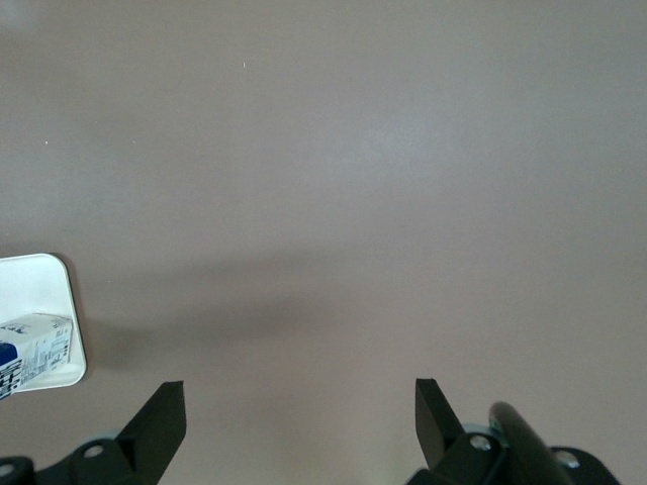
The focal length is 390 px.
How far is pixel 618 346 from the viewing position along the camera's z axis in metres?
0.623

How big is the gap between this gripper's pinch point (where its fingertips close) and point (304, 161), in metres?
0.463

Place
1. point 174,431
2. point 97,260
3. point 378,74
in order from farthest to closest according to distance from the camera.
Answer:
point 97,260, point 378,74, point 174,431

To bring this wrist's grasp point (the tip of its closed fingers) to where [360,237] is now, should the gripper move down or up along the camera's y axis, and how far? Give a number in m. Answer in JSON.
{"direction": "up", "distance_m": 0.069}

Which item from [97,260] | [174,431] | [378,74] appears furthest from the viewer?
[97,260]

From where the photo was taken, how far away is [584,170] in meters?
0.586

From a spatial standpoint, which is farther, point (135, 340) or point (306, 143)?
point (135, 340)

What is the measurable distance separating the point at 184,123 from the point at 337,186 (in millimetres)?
247

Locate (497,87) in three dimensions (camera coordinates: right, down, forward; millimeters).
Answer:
(253, -231, 571)

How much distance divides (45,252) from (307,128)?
1.492 ft

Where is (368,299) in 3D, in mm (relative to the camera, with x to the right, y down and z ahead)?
(67, 87, 616)

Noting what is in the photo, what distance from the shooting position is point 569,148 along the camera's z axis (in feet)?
1.908

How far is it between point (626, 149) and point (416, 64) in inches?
13.44

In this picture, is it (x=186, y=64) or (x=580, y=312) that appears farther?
(x=580, y=312)

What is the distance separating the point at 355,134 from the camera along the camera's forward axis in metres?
0.582

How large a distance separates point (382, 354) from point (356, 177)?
0.931 feet

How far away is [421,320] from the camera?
0.620m

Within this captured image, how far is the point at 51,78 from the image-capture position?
575 mm

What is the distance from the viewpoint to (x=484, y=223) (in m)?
0.598

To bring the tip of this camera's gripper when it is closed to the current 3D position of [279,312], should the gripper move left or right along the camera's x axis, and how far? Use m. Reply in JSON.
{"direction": "left", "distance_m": 0.062}

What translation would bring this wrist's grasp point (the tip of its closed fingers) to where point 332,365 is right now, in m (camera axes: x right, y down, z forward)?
(0.021, 0.136, 0.468)

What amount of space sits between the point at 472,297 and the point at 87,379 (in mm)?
641

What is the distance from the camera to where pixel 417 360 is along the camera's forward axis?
2.065ft

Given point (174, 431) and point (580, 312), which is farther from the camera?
point (580, 312)

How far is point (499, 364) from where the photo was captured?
0.629 metres

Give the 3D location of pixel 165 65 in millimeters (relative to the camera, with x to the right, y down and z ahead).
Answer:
(-236, -264, 571)

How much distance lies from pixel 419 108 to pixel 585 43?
0.256 m
